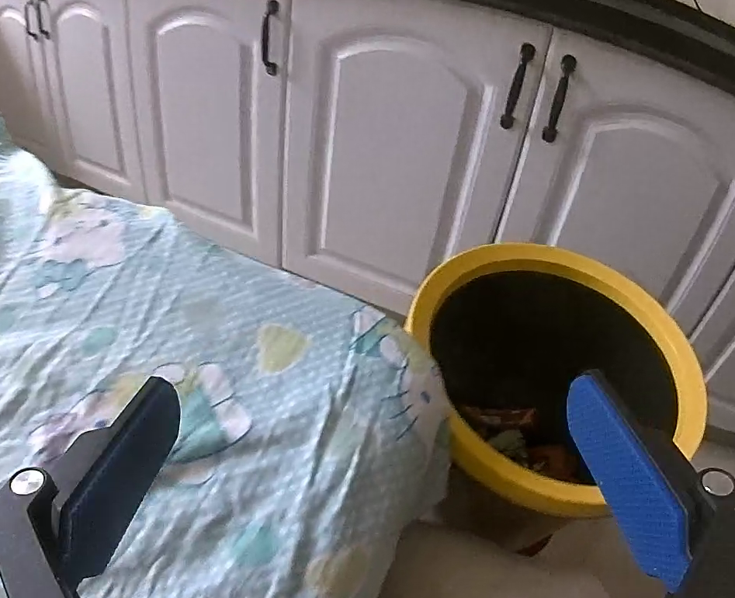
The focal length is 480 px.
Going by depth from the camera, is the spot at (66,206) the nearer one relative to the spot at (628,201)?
Yes
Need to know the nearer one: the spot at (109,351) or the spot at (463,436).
spot at (109,351)
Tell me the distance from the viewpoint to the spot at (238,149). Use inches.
33.7
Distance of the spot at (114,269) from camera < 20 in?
Yes
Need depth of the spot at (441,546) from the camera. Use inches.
11.1
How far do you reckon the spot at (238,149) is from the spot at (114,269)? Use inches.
24.4
